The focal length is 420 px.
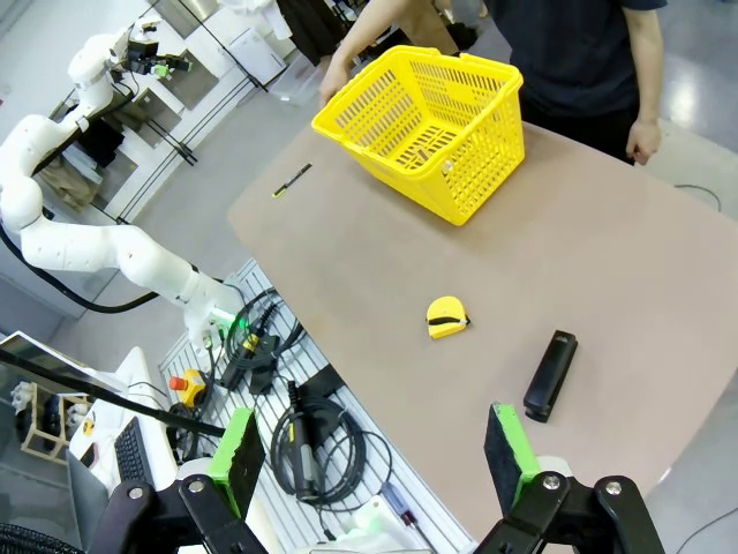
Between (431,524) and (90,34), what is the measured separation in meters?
4.38

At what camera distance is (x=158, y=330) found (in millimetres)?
2765

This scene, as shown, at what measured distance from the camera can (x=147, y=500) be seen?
0.277 ft

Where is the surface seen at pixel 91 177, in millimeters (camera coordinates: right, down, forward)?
(-2784, -1085, 3460)

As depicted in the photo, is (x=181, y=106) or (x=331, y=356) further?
(x=181, y=106)

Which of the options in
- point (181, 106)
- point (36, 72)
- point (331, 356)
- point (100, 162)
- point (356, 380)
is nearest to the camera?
point (356, 380)

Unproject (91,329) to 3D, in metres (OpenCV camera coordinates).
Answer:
(-2.757, 0.438, 3.512)

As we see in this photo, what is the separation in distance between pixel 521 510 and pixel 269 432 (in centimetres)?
90.4

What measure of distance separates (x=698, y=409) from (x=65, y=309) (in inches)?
201.34

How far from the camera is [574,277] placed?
569 millimetres

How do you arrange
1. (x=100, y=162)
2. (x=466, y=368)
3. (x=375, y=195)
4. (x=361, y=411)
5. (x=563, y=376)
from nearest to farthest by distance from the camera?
(x=563, y=376)
(x=466, y=368)
(x=361, y=411)
(x=375, y=195)
(x=100, y=162)

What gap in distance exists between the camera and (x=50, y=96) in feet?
9.25

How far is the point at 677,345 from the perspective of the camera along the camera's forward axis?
1.458ft

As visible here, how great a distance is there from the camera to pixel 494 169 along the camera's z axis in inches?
25.88

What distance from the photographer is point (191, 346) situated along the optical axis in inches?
46.93

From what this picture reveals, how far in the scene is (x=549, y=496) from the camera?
87 mm

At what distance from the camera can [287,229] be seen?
3.205ft

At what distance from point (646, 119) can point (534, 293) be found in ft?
1.61

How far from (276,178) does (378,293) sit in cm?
56.6

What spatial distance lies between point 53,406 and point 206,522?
3.83 meters

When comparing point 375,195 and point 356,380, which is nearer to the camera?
point 356,380

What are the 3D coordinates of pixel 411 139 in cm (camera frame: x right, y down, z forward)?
(9.3, -32.2, 88.1)

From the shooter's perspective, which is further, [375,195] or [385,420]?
[375,195]
